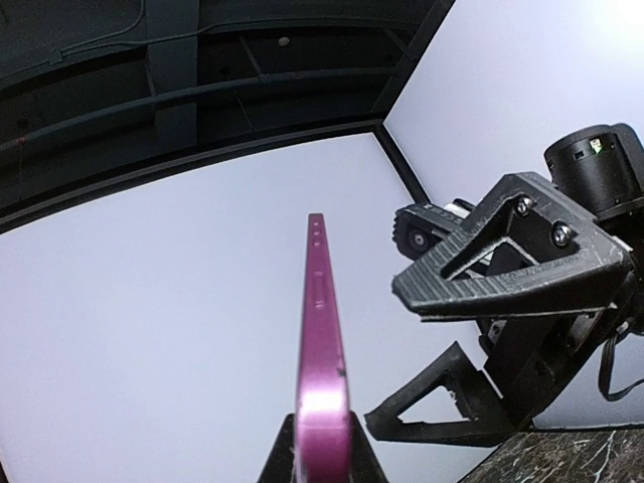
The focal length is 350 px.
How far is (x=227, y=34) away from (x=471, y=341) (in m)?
2.746

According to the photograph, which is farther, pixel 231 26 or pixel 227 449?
pixel 231 26

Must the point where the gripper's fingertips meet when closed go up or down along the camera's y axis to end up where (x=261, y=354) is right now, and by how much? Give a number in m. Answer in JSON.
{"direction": "down", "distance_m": 0.171}

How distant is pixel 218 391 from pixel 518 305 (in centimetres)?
64.1

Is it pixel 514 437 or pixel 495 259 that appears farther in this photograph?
pixel 514 437

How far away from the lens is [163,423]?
1.842 ft

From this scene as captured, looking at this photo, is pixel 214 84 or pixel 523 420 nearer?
pixel 523 420

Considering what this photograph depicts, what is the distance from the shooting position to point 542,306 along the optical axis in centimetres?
9.2

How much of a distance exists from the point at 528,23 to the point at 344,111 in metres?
3.057

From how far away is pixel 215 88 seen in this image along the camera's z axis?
2.056 metres

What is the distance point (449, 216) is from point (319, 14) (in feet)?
8.792

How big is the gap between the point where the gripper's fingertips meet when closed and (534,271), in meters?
0.081

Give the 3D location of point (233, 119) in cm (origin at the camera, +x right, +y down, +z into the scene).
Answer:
(-74.2, -114.9, 302.0)

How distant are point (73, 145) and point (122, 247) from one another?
9.487 feet

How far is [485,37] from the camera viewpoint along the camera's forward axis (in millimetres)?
564

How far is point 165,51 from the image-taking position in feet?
5.950

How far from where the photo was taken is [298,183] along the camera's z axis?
2.796 ft

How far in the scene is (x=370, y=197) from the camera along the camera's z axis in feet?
2.929

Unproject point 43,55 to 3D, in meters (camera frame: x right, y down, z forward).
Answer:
(-1.632, -1.131, 1.424)

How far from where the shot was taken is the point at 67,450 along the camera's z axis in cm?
47.8

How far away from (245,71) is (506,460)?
3.176 meters

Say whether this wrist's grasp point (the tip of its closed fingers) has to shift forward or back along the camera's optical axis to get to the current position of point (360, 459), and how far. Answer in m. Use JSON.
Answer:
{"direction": "back", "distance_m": 0.028}

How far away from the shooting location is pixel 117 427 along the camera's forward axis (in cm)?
53.1

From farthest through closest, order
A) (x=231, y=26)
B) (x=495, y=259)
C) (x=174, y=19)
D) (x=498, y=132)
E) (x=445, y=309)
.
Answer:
(x=231, y=26) > (x=174, y=19) > (x=498, y=132) > (x=495, y=259) > (x=445, y=309)

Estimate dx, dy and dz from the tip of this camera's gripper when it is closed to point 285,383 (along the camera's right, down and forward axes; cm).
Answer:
(-6.0, 22.9, 56.3)

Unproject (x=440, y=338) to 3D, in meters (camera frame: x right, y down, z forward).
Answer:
(0.307, 0.232, 0.781)

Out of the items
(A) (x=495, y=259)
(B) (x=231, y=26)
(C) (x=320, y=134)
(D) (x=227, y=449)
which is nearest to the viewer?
(A) (x=495, y=259)
